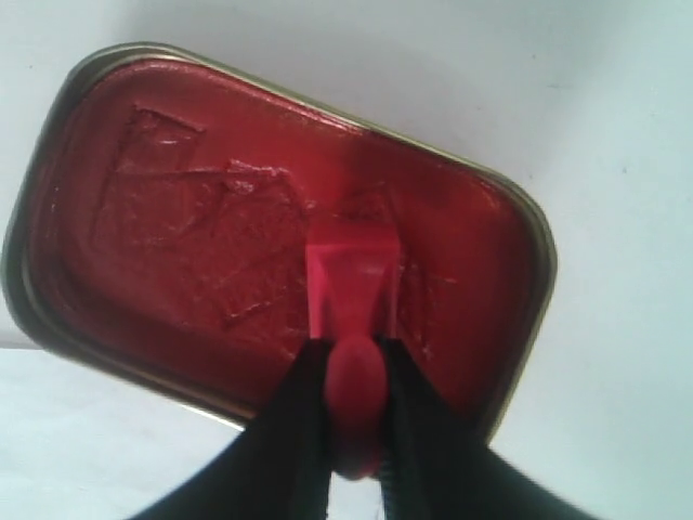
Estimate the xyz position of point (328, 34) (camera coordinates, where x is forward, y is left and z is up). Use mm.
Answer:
(158, 5, 60)

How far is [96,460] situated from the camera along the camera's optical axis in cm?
18.0

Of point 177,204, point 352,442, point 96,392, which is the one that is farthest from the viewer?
point 96,392

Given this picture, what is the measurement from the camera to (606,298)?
182 millimetres

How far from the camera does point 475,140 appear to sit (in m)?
0.167

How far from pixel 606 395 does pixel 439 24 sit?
5.46 inches

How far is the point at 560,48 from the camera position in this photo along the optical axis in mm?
165

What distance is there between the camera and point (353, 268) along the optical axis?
0.113 meters

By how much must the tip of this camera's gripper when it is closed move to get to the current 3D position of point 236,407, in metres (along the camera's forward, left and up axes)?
(0.037, 0.033, -0.019)

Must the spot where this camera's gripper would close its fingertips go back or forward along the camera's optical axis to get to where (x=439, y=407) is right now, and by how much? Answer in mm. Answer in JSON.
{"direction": "back", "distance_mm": 34}

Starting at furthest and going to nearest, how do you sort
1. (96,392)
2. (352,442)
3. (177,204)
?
(96,392) > (177,204) > (352,442)

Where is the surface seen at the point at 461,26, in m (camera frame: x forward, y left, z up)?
(0.162, -0.035, 0.063)

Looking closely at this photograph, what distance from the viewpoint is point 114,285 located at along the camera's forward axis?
0.157m

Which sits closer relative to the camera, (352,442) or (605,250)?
(352,442)

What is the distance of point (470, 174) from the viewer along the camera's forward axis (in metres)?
0.159

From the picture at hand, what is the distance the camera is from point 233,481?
67 mm

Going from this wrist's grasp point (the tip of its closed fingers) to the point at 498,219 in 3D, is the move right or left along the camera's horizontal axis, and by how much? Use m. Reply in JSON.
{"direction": "right", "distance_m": 0.045}

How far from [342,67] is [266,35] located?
0.024 meters

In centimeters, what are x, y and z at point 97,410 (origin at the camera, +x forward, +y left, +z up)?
(17.6, 8.1, -5.7)

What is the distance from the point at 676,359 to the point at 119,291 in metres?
0.187

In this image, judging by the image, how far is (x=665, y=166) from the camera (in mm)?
175

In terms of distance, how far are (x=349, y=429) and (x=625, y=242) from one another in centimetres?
12.8

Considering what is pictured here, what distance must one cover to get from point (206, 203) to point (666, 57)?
0.488ft

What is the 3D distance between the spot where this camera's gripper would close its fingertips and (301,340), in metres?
0.047

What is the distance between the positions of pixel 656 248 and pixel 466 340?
0.073 meters

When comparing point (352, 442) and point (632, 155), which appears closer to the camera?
point (352, 442)
